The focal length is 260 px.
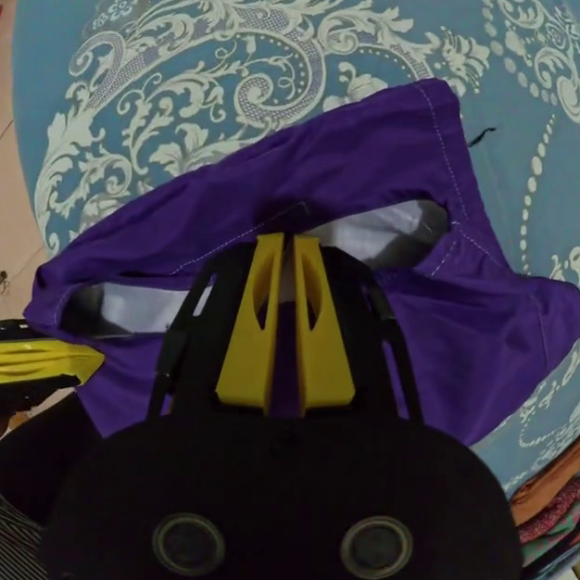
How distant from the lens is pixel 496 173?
0.605ft

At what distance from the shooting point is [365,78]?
0.528ft

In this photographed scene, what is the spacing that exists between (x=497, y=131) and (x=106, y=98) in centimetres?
37.5

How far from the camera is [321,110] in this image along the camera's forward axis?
0.557 feet

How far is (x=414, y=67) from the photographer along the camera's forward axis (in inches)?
6.14

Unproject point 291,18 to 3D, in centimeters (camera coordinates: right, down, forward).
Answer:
(0.3, -22.7, 14.2)

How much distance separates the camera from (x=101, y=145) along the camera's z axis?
171mm

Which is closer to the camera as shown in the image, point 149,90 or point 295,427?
point 295,427

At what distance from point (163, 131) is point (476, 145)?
27.8 cm

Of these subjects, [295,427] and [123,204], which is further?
[123,204]

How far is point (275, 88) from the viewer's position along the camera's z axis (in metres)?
0.164

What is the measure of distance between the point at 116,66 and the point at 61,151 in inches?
3.93

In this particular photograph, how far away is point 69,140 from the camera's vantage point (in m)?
0.167

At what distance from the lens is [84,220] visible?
7.46 inches

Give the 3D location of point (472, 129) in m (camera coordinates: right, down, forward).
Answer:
(0.169, -0.137, 0.172)

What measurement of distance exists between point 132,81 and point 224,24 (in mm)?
98

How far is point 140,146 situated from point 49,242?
14.4 centimetres

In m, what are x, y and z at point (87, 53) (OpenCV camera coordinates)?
(-0.209, -0.228, 0.138)

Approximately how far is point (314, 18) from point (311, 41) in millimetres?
26

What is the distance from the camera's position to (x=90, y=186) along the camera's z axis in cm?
18.1
